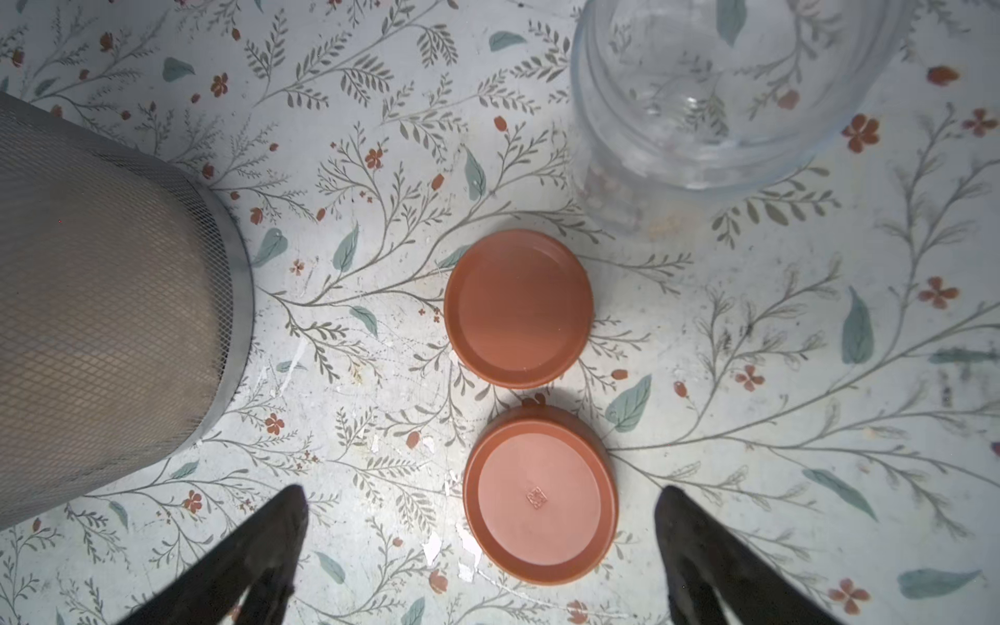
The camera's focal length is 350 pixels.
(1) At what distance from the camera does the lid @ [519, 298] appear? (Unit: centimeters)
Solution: Maybe 19.3 cm.
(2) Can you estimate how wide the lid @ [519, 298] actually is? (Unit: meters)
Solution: roughly 0.080 m
